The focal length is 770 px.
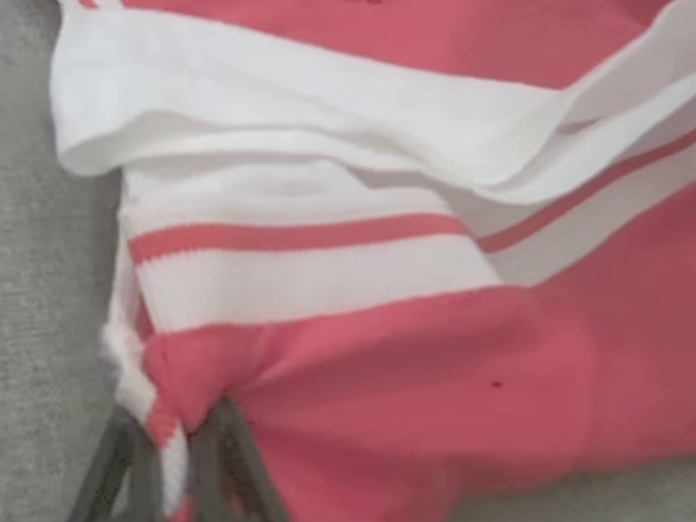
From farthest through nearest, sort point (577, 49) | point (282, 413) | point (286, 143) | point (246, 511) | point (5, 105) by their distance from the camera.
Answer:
1. point (577, 49)
2. point (5, 105)
3. point (286, 143)
4. point (282, 413)
5. point (246, 511)

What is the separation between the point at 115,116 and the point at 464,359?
66 millimetres

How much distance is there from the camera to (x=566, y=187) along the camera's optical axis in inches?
5.78

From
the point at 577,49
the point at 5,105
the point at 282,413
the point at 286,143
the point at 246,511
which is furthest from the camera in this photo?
the point at 577,49

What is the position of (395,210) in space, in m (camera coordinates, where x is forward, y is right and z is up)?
(0.126, 0.007, 0.008)

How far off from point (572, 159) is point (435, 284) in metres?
0.044

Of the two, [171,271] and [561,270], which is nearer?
[171,271]

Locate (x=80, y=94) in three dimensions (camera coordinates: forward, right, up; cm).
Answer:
(12.3, -4.3, 2.8)

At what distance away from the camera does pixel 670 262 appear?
0.640 feet

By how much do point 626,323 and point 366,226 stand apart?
0.078 m

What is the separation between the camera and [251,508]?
8.3 centimetres

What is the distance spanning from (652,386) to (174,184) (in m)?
0.107

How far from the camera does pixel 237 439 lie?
0.293 ft

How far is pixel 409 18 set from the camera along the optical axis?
0.743 feet

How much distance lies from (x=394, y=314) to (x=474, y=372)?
18 mm

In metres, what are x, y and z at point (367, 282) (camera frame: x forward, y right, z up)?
(0.117, 0.003, -0.003)

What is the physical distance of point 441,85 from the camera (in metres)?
0.165

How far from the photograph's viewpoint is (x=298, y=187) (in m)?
0.120

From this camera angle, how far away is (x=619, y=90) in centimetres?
15.4

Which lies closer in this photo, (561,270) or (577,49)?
(561,270)

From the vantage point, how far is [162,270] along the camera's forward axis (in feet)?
0.329

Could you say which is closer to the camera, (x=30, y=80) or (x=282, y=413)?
(x=282, y=413)

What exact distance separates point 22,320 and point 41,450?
0.077ft
